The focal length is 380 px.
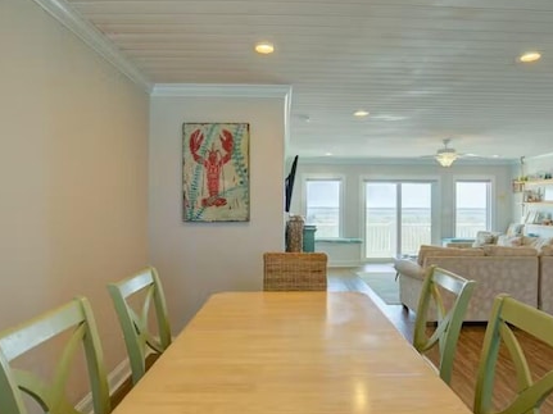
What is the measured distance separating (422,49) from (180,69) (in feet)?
5.84

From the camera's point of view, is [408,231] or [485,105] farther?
[408,231]

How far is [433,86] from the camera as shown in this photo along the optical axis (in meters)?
3.23

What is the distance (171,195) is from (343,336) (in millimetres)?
2383

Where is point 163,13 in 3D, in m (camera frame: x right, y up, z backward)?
(-0.60, 1.05, -2.10)

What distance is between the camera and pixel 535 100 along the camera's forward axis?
11.7 ft

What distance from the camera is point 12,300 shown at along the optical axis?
176cm

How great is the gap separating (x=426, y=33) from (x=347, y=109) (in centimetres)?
182

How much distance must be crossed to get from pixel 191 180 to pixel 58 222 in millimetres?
1384

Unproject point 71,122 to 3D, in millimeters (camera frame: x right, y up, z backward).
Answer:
(-1138, 473, -2204)

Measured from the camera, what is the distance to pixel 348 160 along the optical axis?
27.5 feet

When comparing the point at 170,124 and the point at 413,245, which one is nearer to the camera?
the point at 170,124

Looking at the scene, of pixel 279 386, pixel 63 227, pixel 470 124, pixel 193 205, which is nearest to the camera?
pixel 279 386

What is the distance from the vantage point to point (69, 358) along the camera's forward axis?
1.07 m

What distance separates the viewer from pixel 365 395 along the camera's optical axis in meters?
0.96

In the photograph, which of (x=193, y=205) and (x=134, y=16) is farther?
(x=193, y=205)

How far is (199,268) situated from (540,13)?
298cm

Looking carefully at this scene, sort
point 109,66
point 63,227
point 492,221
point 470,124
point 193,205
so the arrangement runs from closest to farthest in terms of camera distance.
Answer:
point 63,227, point 109,66, point 193,205, point 470,124, point 492,221

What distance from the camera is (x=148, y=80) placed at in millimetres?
3212

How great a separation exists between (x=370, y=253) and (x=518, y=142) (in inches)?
148

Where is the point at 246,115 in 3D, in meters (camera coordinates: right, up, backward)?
(-0.25, 0.80, -3.37)

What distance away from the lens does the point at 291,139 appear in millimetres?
5923

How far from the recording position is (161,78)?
127 inches
